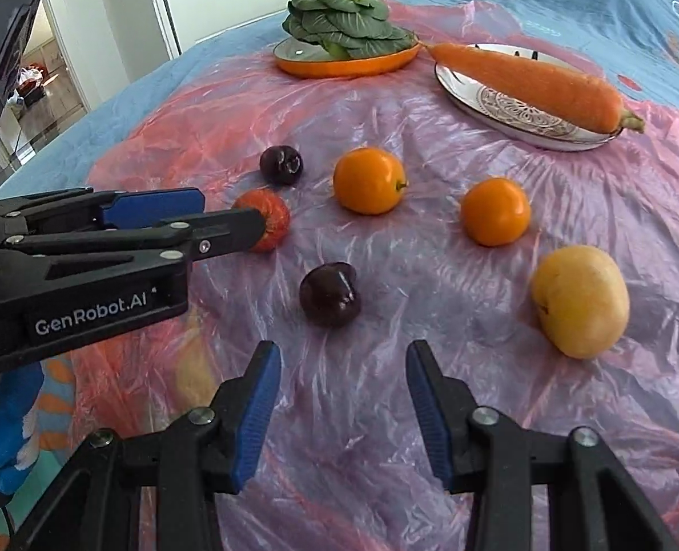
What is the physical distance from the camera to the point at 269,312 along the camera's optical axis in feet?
0.549

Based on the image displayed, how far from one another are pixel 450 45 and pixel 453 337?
0.271 m

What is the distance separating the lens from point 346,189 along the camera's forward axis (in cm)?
19.5

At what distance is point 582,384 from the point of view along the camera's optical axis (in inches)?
4.95

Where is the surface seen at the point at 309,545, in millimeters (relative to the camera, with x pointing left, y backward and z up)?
(12, -106, -105)

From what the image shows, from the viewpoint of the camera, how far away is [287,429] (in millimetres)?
135

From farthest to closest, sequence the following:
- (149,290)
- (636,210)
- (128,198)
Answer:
(636,210) > (128,198) > (149,290)

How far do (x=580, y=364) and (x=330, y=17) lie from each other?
0.374m

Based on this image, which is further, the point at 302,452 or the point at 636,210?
the point at 636,210

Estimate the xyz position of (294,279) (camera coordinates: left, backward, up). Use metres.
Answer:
(0.023, -0.178, -0.002)

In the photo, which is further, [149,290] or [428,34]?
[428,34]

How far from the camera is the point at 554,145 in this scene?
0.710 feet

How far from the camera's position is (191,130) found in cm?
24.9

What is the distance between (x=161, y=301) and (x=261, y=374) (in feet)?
0.120

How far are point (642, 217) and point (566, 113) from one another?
0.115 meters

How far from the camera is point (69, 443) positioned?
129 mm

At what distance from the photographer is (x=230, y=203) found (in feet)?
0.683

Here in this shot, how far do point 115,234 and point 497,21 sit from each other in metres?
0.507

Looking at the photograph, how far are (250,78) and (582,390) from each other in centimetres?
38.3

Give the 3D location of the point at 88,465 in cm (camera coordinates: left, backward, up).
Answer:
(5.7, -5.6, -4.4)

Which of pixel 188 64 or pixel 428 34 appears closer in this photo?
pixel 428 34

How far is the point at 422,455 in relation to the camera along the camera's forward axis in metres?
0.122

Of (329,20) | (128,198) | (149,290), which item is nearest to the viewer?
(149,290)
